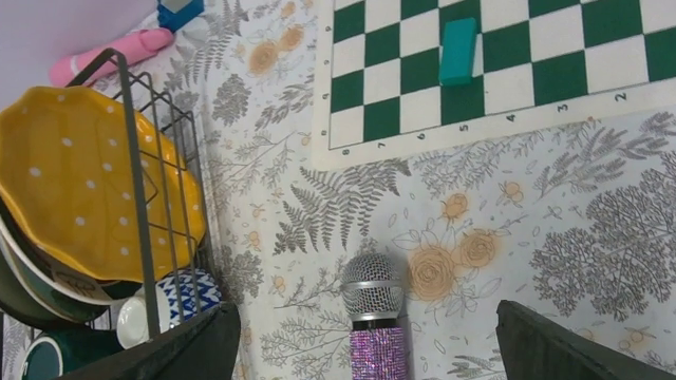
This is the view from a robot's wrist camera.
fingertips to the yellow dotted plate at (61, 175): 0.368 metres
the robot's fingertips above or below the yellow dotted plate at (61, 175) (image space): below
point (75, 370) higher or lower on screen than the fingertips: lower
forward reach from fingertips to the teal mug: 0.114 metres
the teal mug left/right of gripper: left
